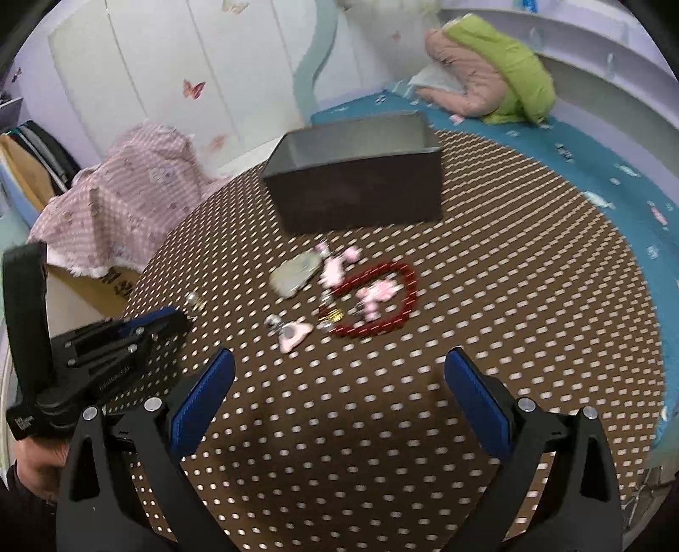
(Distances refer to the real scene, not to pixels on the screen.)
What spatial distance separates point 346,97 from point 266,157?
0.649 m

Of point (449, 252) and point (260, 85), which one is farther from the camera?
point (260, 85)

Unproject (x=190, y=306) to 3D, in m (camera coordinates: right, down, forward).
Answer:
(-0.140, 0.028, 0.218)

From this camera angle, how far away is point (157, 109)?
892mm

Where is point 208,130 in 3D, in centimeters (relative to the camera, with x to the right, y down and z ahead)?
(-70.1, -78.1, 112.0)

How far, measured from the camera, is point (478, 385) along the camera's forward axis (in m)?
0.076

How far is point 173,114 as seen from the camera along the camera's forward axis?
958mm

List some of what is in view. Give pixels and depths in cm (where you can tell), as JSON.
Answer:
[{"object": "red bead bracelet", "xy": [378, 329]}, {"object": "brown polka-dot tablecloth", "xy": [488, 272], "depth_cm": 16.9}, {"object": "dark rectangular box", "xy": [361, 195], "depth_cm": 19.9}]

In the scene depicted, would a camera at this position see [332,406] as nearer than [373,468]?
No

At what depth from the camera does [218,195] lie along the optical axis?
346 mm

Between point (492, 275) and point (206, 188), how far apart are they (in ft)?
4.185

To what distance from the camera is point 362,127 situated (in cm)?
21.2

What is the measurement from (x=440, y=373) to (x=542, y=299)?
0.310 ft

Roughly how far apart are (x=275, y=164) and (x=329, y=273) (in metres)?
0.105

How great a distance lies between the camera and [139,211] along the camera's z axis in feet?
2.083

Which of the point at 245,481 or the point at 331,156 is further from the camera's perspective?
the point at 331,156

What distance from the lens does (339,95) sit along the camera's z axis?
4.198 feet

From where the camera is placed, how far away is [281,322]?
0.590ft
